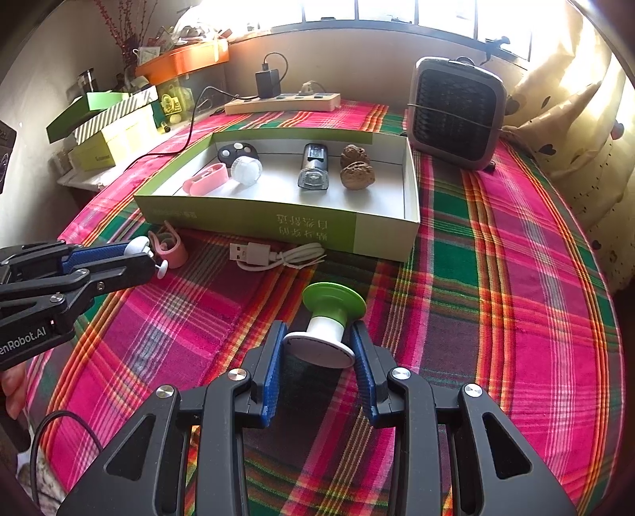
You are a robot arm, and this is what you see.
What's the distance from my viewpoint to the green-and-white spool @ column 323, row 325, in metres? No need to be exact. About 0.11 metres from the camera.
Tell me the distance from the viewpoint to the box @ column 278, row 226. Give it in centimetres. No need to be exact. Around 16 centimetres.
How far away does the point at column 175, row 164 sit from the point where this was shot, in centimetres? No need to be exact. It's roughly 22 centimetres from the lens.
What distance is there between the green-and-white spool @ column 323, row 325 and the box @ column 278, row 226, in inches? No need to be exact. Approximately 3 inches.
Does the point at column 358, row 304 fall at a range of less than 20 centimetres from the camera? yes
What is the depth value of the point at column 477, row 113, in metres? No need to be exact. The camera is 0.18 metres from the point at column 477, row 113.
